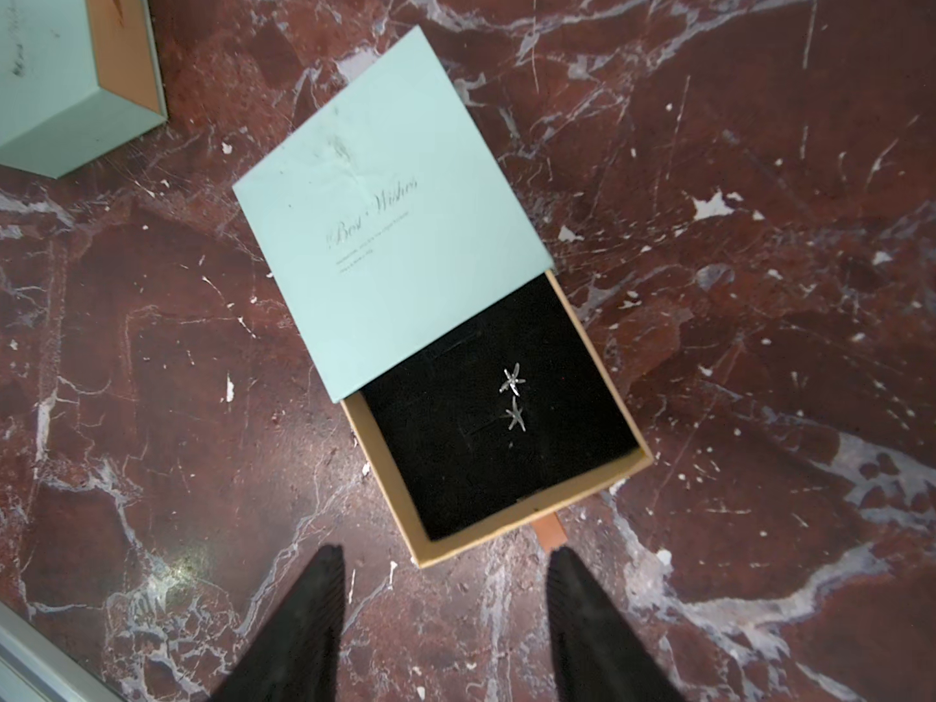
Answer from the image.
Q: Does the TCP fall short of the open drawer at pixel (379, 473) after 10 cm along its heading? Return JSON.
A: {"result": false}
Q: what's the forward distance to the earrings at pixel (514, 379) from the fingertips along the gripper's pointing direction
Measure in centimetres. Return JSON.
A: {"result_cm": 6.8}
Q: Follow the gripper's pointing line: does it get within 4.5 cm of the earrings at pixel (514, 379)? Return JSON.
A: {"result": true}
Q: Does the open drawer at pixel (379, 473) sit on the left-hand side of the gripper in this picture? Return JSON.
A: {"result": true}
